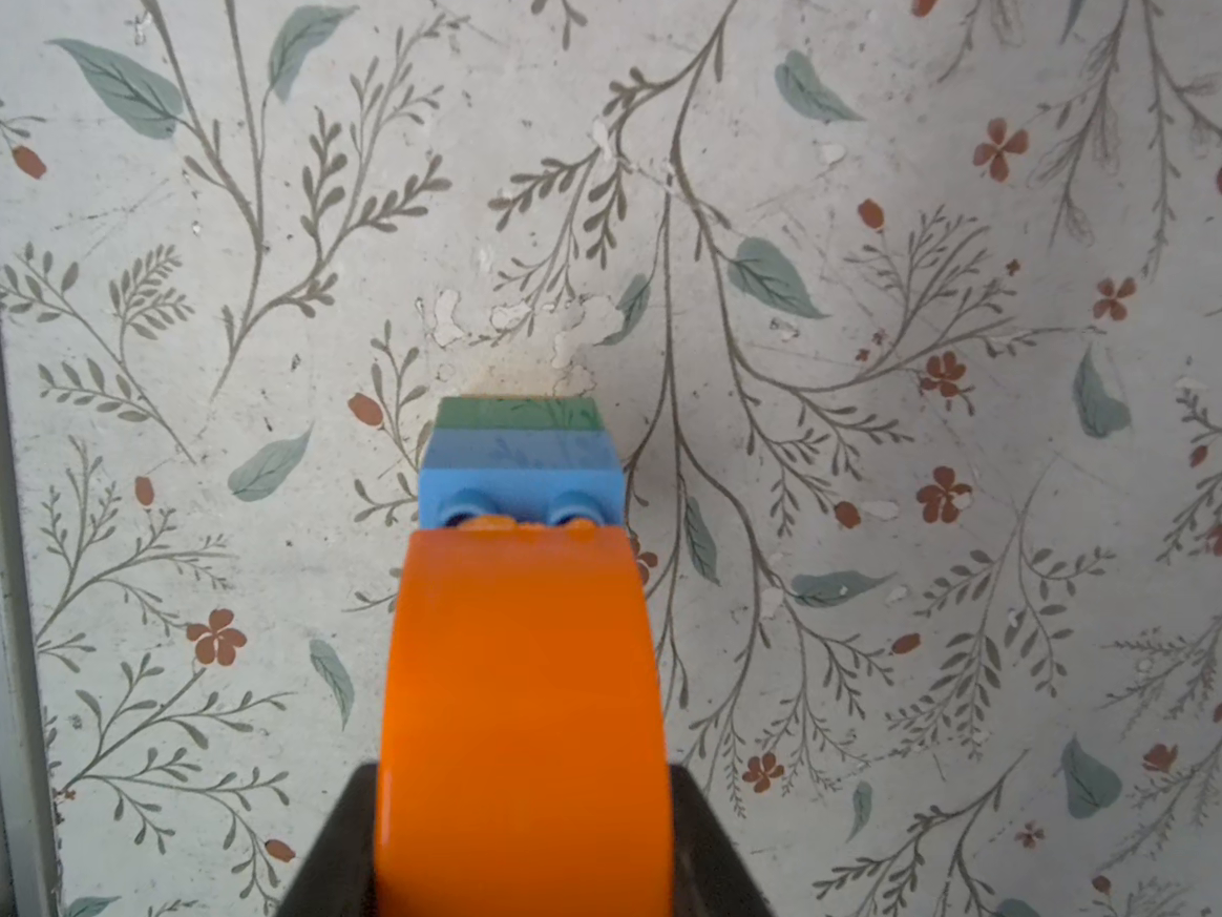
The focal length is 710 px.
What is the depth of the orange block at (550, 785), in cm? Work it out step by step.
True size ≈ 3.2 cm
Edges: (378, 785), (668, 785)
Size in the image = 668 - 378 = 290 px
Depth = focal length × true size / size in the image = 710 × 3.2 / 290 = 7.8 cm
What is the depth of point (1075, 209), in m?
0.193
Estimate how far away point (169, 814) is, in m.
0.241
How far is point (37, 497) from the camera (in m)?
0.209
